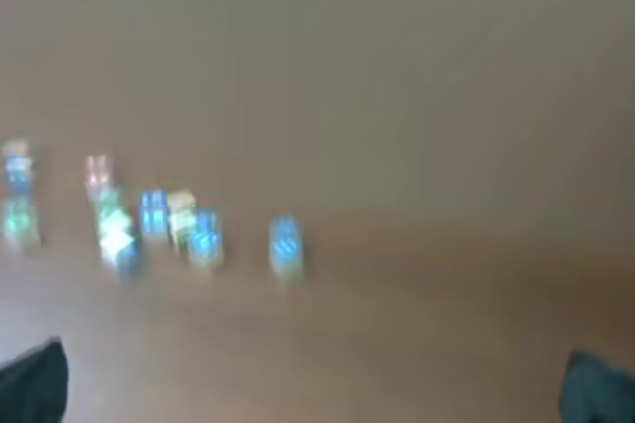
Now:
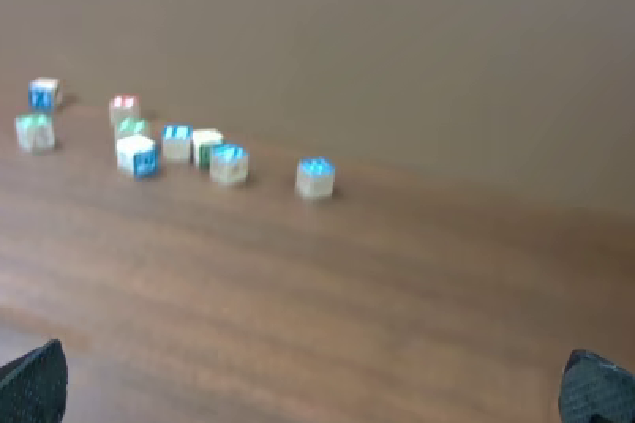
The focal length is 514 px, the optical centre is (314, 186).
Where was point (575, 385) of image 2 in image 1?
on the gripper
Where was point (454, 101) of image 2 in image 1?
[408, 163]
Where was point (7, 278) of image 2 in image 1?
hidden
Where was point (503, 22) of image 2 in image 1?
[448, 96]
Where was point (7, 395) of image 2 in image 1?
on the gripper
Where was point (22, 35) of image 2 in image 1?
out of view
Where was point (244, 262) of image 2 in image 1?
[227, 364]
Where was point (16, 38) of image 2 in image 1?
out of view
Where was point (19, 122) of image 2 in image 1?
[3, 221]
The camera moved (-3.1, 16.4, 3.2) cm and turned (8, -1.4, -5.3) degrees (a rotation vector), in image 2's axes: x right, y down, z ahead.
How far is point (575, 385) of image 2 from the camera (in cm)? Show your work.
Match in image 1: it moves with the camera, so can't triangulate
Depth by eye ≈ 9.0 cm
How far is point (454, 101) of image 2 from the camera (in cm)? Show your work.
Match in image 1: (408, 163)
Lens distortion: small
Corrected for the turn = (408, 163) rotated by (-8, 1.4, 5.3) degrees = (420, 244)
Shift in y = 244 − 101 = 143 px
Pixels from centre = 244 − 186 = 58 px
Depth = (focal length × move down − pixels from centre × move ahead) / shift = (514 × 16.4 − 58 × 3.2) / 143 = (8429.6 − 185.6) / 143 = 8244 / 143 = 57.7 cm
